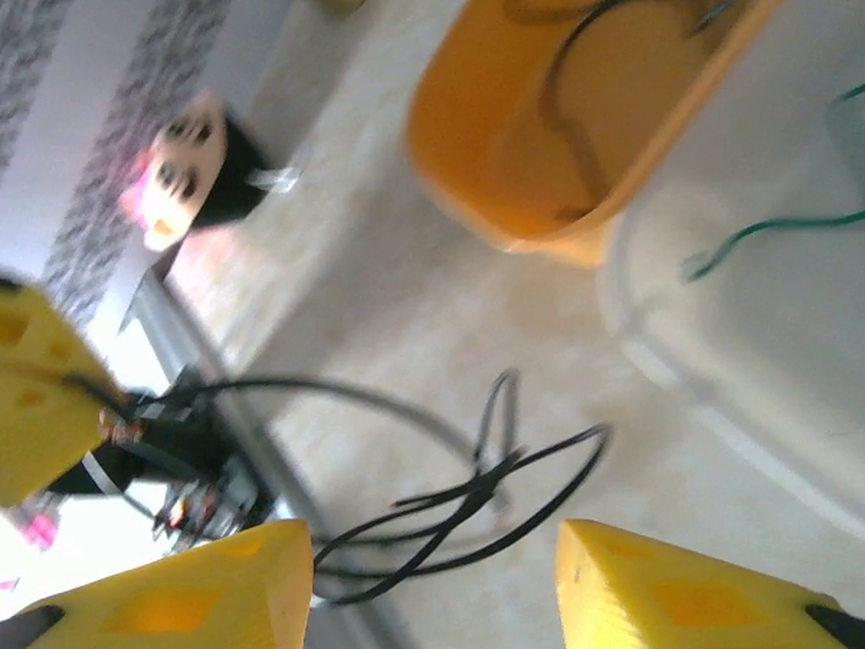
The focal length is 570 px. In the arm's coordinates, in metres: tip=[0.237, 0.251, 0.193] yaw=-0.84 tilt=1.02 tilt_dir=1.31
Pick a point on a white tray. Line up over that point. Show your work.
White tray: at (773, 343)
Spot straight below the gripper: (739, 538)
Error right in the picture ≈ 0.027 m
Error up in the picture ≈ 0.074 m
Picture right, in the arm's axes = (cos(yaw), sin(yaw)) = (cos(-0.84), sin(-0.84)) = (0.667, -0.745)
Picture up, in the arm's axes = (-sin(yaw), cos(yaw)) = (0.745, 0.667)
Move = error right × picture right + error up × picture up = 0.027 × (0.667, -0.745) + 0.074 × (0.745, 0.667) = (0.073, 0.029) m
Goal = tip + move = (0.237, 0.251) + (0.073, 0.029) = (0.310, 0.280) m
Length of the move = √(0.073² + 0.029²) = 0.079 m
Lined up already (within 0.02 m)? 0.079 ≥ 0.02, so no
